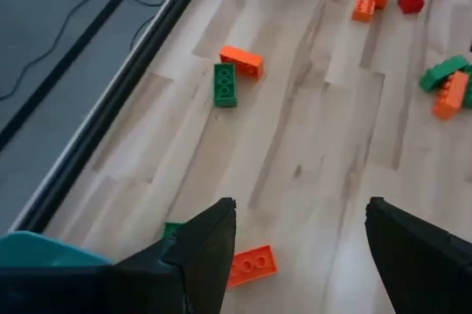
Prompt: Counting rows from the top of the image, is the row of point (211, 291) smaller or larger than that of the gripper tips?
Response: Larger

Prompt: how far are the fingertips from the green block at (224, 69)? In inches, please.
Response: Roughly 14.1 in

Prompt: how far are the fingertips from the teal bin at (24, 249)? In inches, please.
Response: Roughly 13.1 in

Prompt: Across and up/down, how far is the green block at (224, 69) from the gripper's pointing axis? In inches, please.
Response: Left by 3.5 in and up by 1.5 in

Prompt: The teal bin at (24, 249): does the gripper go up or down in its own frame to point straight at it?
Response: Down

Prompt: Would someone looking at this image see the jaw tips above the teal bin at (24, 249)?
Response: Yes

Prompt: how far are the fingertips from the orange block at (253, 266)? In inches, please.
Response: Roughly 9.1 in

